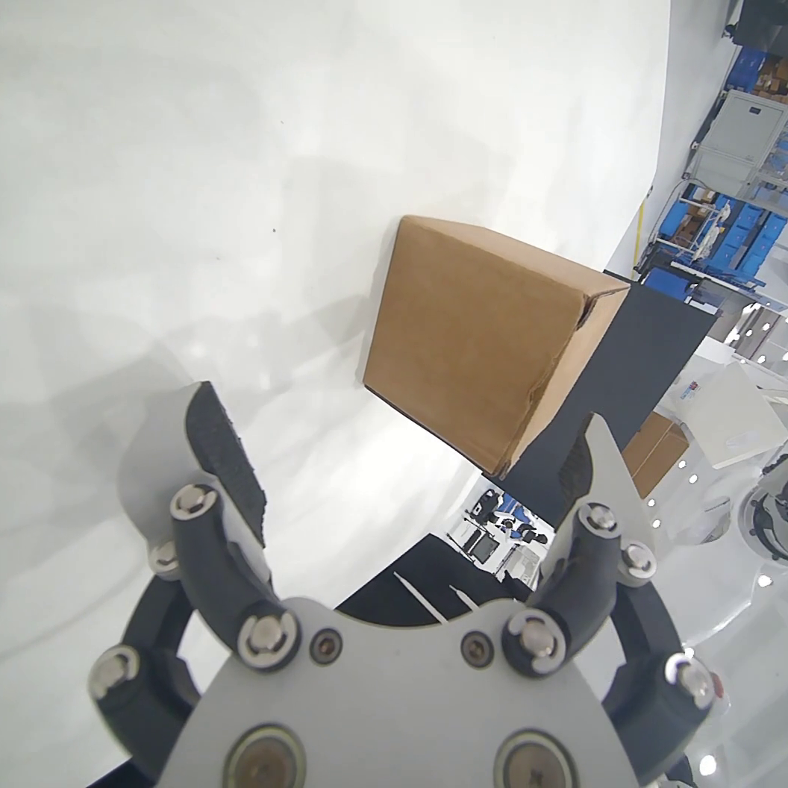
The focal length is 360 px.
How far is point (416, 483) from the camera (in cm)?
36.8
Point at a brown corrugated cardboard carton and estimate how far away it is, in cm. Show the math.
Position in the image: (660, 442)
Opposite edges: (632, 438), (669, 469)
Size in the image = sqrt((669 - 632)^2 + (469 - 438)^2) = 48 px
Real size: about 13.8 cm
Distance from the camera = focal length * real size / size in the image = 360 * 13.8 / 48 = 103.5 cm
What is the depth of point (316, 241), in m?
0.124
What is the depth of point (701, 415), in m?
0.982
